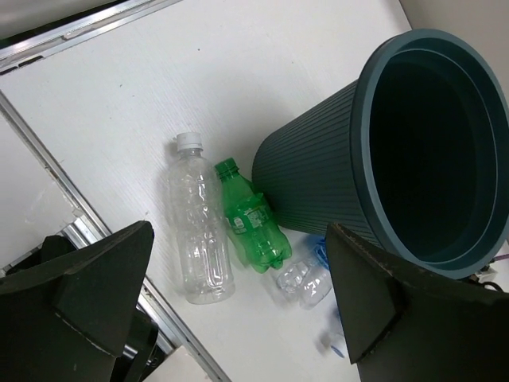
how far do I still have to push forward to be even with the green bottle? Still 14 centimeters.
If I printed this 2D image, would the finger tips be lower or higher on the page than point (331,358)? In the 2D image, the finger tips appear higher than point (331,358).
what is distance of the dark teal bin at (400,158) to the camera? The depth is 42 centimeters.
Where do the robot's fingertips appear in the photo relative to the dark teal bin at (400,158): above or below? In the photo, the robot's fingertips are below the dark teal bin at (400,158).
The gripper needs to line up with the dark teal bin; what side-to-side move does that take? That's 21 centimeters right.
